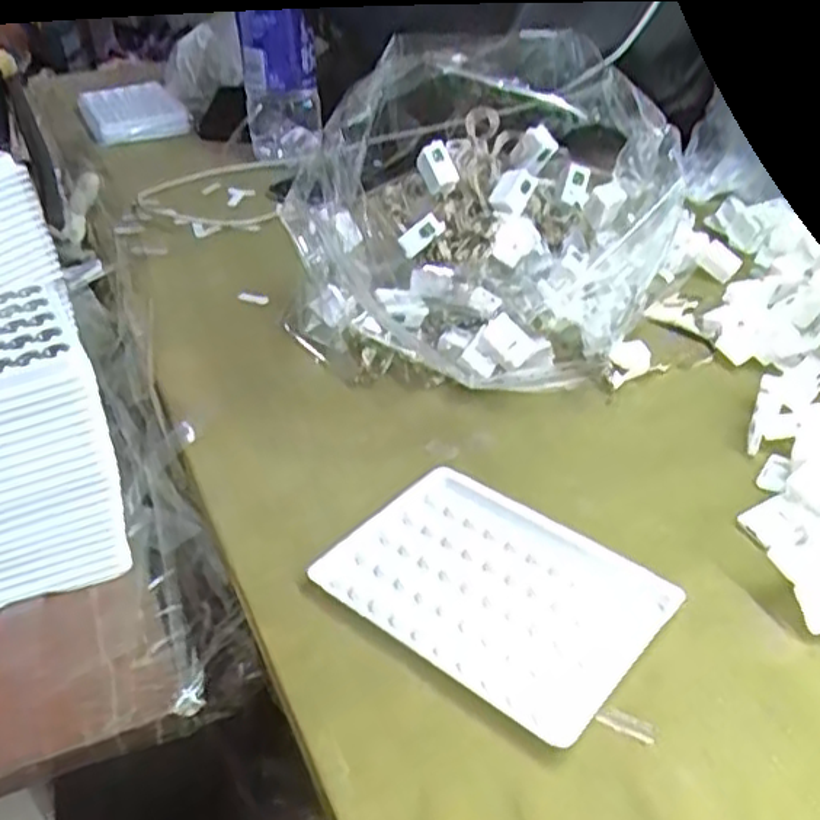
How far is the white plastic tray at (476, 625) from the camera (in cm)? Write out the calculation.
Edges: (380, 508), (624, 678)
Physical size ≈ 12.6 cm
Size in pixels = sqrt((624 - 380)^2 + (678 - 508)^2) = 297 px
Focal length ≈ 850 px
Depth = focal length * physical size / size in pixels = 850 * 12.6 / 297 = 36.1 cm
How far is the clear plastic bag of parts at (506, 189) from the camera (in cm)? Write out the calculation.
Edges: (279, 209), (683, 209)
Physical size ≈ 23.9 cm
Size in pixels = 683 - 279 = 404 px
Depth = focal length * physical size / size in pixels = 850 * 23.9 / 404 = 50.3 cm
